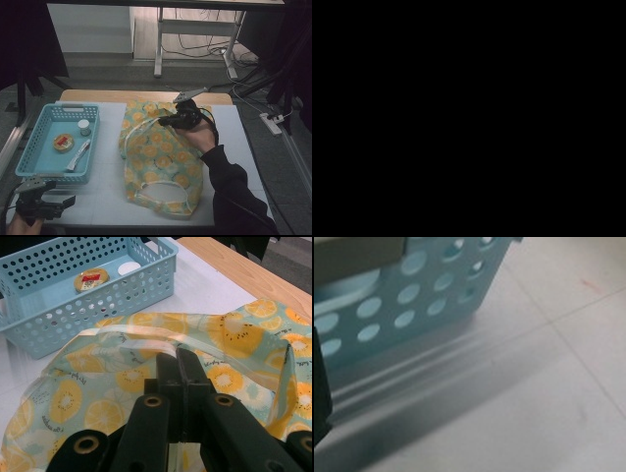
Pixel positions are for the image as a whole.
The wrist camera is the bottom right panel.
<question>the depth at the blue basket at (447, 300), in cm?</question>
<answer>Estimated at 15.2 centimetres.</answer>
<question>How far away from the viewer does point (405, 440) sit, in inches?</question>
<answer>Point (405, 440) sits about 5.6 inches away.</answer>
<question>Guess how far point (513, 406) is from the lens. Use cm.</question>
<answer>It's 15.8 centimetres away.</answer>
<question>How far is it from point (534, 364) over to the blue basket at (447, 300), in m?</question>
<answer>That's roughly 0.052 metres.</answer>
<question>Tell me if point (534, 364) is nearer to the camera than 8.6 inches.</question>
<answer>yes</answer>
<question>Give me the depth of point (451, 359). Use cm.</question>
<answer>Maybe 16.5 centimetres.</answer>
